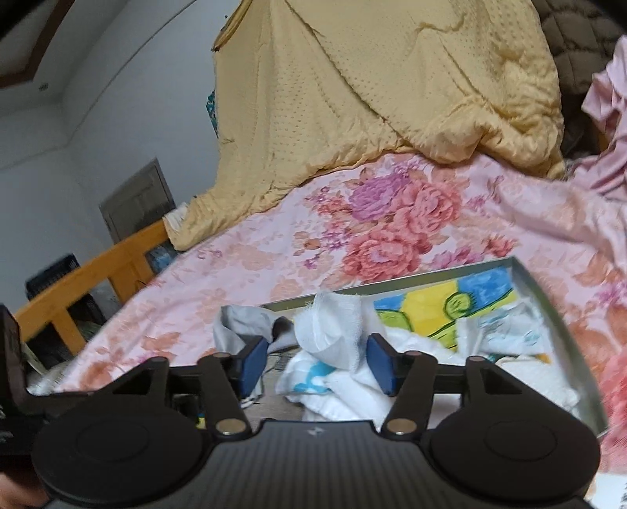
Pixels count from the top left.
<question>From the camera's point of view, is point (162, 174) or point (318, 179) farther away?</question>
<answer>point (162, 174)</answer>
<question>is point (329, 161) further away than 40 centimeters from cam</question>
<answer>yes</answer>
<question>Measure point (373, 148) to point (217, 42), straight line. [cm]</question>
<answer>approx. 99.3 centimeters</answer>
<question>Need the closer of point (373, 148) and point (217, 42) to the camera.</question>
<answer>point (373, 148)</answer>
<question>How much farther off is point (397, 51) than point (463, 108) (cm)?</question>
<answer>approx. 15.7 centimeters</answer>
